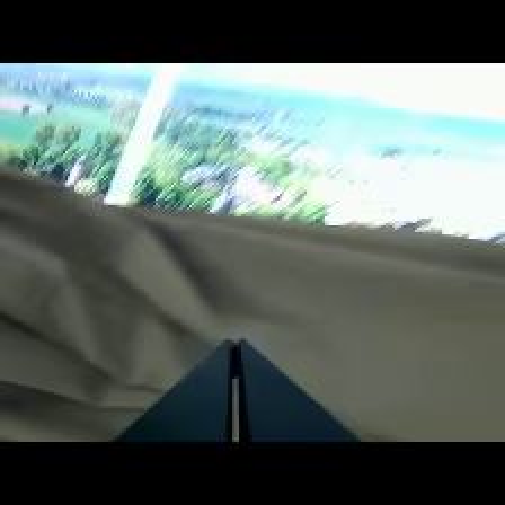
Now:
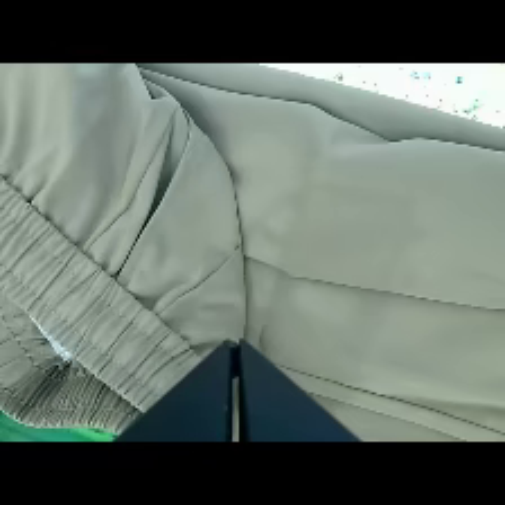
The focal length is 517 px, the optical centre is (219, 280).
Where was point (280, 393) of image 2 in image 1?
on the gripper
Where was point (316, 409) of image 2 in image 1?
on the gripper
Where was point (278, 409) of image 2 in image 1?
on the gripper
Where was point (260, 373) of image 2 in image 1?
on the gripper
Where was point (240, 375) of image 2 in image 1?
on the gripper
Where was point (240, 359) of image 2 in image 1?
on the gripper
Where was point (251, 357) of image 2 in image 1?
on the gripper
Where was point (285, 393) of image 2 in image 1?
on the gripper
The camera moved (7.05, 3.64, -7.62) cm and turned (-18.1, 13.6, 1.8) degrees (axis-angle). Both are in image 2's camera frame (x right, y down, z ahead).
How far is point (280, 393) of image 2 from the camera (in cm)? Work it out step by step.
In image 1: it moves with the camera, so can't triangulate
Estimated depth: about 12.5 cm
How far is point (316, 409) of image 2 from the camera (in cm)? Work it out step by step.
In image 1: it moves with the camera, so can't triangulate
Estimated depth: about 11.7 cm
